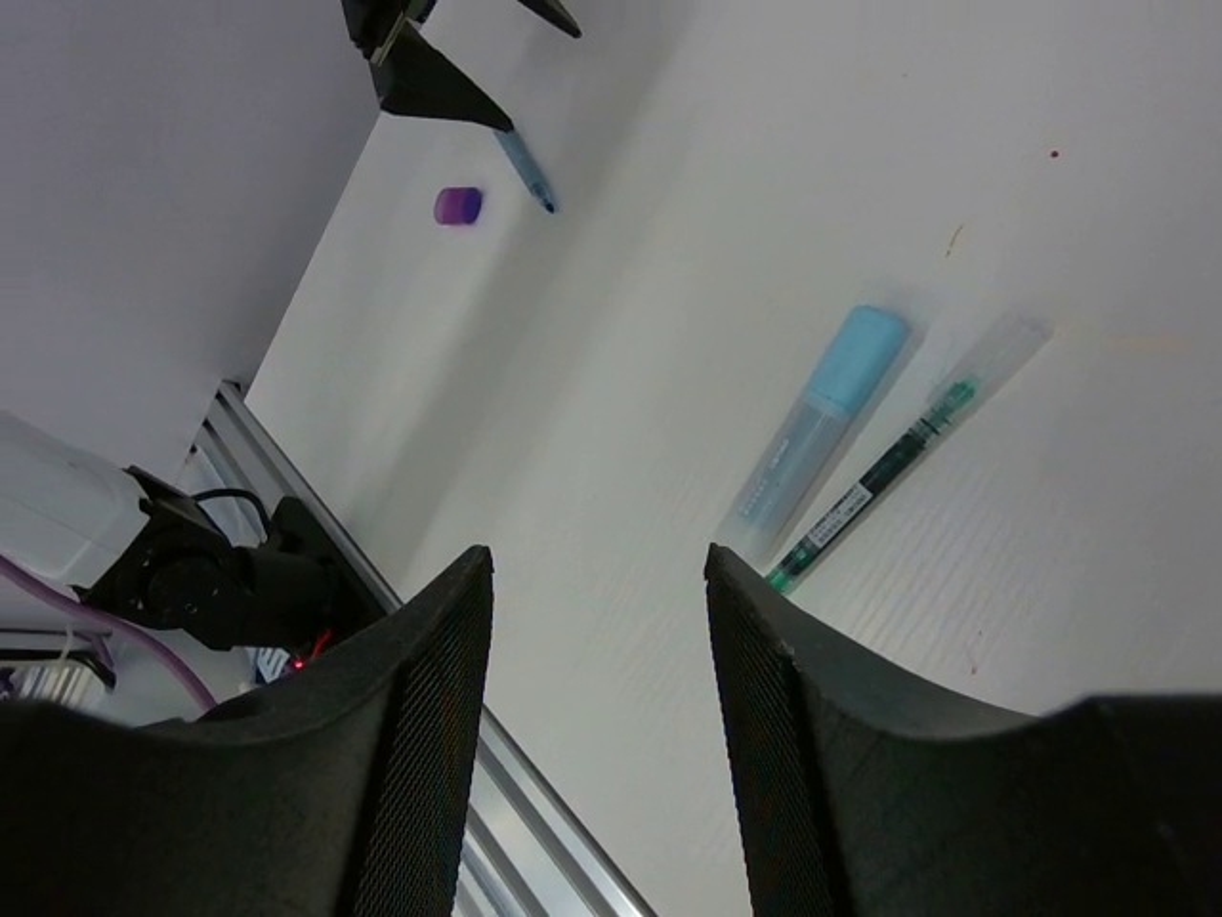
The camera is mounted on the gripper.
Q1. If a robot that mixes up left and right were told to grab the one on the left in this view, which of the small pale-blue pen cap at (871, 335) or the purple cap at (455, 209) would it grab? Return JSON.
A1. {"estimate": "the small pale-blue pen cap"}

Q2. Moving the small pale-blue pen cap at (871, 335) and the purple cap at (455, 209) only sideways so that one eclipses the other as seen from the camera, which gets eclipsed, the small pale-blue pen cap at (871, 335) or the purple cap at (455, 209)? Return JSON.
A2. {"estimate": "the purple cap"}

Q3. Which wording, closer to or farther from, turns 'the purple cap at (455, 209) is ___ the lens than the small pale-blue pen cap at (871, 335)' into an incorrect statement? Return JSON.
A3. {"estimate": "closer to"}

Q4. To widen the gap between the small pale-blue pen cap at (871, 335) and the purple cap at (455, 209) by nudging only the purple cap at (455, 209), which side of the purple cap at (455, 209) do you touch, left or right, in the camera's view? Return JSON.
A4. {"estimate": "right"}

